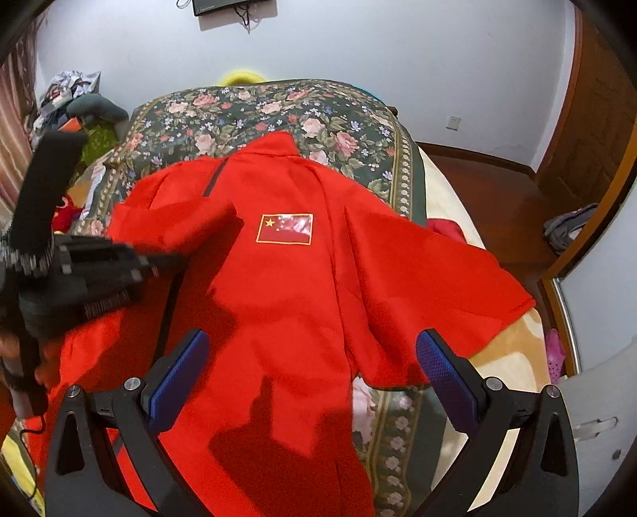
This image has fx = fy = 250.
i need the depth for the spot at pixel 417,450 14.6 cm
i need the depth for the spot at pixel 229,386 17.2 cm
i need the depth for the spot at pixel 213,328 20.9 cm
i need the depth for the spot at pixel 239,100 52.8 cm
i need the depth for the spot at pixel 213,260 24.8 cm
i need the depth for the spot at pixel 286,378 17.6 cm
